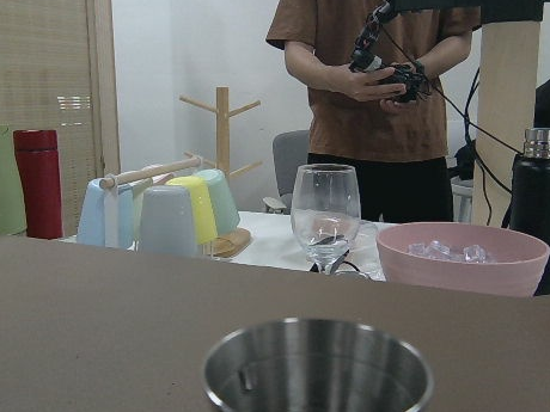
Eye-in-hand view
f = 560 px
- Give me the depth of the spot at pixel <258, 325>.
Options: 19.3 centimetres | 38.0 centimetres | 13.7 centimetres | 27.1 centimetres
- 13.7 centimetres
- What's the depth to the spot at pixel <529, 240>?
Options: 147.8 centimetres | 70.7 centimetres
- 70.7 centimetres
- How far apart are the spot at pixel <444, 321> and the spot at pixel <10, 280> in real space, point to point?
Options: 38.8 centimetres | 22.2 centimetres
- 38.8 centimetres
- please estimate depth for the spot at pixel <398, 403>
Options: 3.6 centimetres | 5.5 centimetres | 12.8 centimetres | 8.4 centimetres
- 12.8 centimetres
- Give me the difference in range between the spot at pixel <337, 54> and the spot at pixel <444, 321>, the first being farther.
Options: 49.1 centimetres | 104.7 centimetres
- 104.7 centimetres
